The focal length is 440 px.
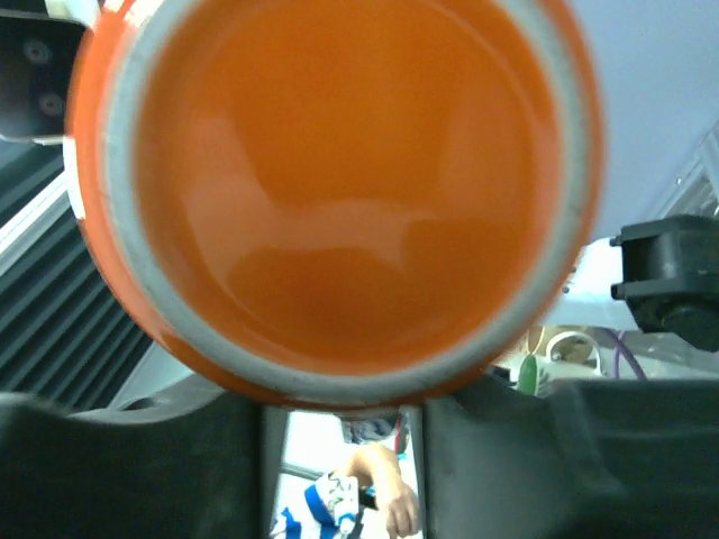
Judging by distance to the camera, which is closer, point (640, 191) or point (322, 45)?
point (322, 45)

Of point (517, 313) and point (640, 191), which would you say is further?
point (640, 191)

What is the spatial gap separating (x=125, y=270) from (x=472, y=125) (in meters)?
0.061

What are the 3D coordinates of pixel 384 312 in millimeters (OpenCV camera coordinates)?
(3, 8, 78)

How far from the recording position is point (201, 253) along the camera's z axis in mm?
73

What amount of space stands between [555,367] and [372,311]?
629mm

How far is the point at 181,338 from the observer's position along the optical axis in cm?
7.0

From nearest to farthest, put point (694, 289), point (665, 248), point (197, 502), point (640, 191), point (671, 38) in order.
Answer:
1. point (197, 502)
2. point (694, 289)
3. point (665, 248)
4. point (671, 38)
5. point (640, 191)

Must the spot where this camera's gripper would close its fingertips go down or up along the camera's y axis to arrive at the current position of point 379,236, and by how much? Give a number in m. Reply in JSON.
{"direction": "up", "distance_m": 0.022}

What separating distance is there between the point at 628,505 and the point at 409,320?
0.159ft

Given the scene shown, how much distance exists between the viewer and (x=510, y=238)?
7.6 cm

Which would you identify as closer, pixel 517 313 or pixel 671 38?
pixel 517 313

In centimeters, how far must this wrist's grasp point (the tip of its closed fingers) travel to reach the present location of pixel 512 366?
63.7

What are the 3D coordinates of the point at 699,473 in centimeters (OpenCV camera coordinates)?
(2.3, 1.5, 3.1)

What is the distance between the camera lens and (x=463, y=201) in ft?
0.250

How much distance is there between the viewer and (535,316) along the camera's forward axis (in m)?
0.076

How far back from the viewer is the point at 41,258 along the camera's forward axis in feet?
8.260

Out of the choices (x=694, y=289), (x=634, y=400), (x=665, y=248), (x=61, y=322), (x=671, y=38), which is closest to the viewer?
(x=634, y=400)

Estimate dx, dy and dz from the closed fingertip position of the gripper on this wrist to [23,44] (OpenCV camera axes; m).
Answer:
(-0.124, -0.099, 0.012)

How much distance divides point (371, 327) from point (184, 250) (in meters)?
0.034

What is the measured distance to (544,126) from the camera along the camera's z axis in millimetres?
72

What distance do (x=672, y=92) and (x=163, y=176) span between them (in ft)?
2.028

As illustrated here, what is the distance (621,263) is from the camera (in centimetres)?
33.4

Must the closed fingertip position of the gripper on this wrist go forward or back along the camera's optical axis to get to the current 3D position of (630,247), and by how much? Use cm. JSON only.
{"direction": "forward", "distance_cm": 18.5}

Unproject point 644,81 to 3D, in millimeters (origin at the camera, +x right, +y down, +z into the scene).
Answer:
(323, -216, 511)

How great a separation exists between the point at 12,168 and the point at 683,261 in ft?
8.850

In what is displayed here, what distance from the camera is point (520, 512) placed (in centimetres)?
5.3
